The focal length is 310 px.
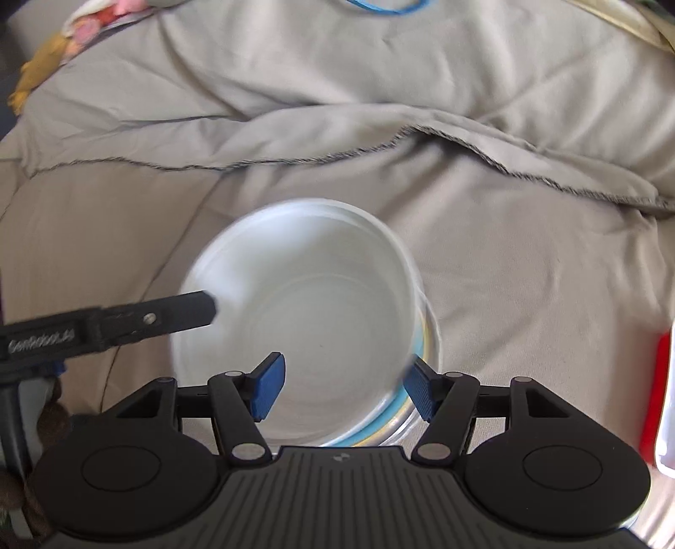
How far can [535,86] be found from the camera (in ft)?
1.007

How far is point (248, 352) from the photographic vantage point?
6.73 inches

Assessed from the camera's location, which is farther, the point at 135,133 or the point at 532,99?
the point at 135,133

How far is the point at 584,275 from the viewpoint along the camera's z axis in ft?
0.893

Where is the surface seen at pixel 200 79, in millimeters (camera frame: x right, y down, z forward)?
(-246, -358, 421)

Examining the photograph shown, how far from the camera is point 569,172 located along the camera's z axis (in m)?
0.348

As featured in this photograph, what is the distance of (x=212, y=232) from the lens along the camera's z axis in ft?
1.226

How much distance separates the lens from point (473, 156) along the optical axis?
1.199 feet

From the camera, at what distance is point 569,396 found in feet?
0.714

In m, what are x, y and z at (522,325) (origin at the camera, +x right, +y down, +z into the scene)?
(0.169, 0.038, 0.259)

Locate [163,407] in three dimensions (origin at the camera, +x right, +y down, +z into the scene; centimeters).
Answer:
(-4.6, 3.1, 6.7)

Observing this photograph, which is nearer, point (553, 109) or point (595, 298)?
point (595, 298)

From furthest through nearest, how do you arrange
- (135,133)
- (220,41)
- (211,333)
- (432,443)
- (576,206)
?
(135,133) → (220,41) → (576,206) → (211,333) → (432,443)

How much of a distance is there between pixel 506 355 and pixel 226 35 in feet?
1.848

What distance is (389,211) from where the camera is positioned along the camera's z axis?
0.339 meters

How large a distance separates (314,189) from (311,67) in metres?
0.215

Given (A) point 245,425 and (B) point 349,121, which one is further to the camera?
(B) point 349,121

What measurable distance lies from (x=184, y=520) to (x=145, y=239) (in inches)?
17.81

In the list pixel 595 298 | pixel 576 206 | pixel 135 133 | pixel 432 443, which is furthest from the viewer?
pixel 135 133

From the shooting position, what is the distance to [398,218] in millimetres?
331

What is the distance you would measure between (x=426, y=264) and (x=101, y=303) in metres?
0.420

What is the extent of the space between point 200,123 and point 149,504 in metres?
0.630

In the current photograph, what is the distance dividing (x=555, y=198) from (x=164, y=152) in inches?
25.34
